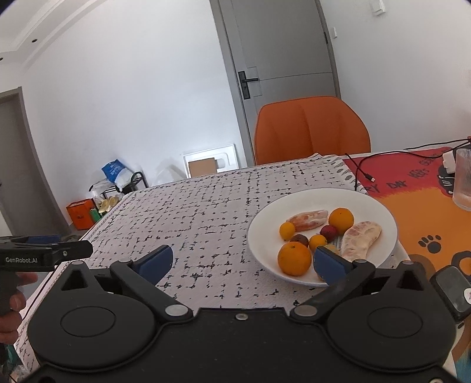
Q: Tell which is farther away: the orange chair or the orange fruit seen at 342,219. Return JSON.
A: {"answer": "orange chair"}
